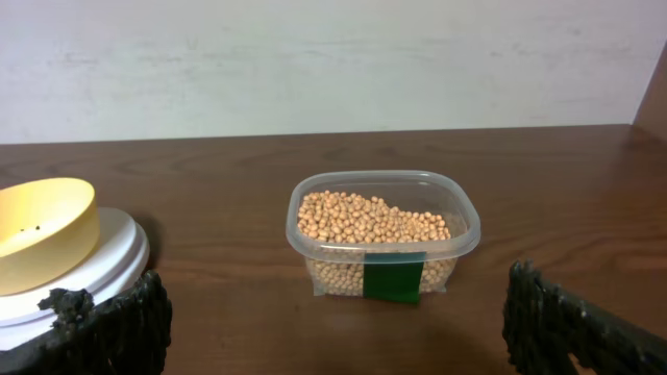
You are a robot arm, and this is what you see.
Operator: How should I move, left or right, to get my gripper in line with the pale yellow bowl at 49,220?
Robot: Left
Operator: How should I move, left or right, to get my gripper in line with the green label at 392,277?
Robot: Right
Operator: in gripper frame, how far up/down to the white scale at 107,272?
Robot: Down 11.3 centimetres
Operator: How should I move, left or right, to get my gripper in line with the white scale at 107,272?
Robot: Left
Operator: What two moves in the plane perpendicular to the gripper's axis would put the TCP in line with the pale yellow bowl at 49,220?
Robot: Left 27.1 centimetres and down 9.2 centimetres
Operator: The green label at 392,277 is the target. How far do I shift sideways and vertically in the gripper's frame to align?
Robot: Right 4.8 centimetres and down 10.5 centimetres
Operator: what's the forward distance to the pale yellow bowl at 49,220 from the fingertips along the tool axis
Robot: ~20.5 centimetres
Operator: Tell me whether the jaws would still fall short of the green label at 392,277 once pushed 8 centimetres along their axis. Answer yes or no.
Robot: Yes
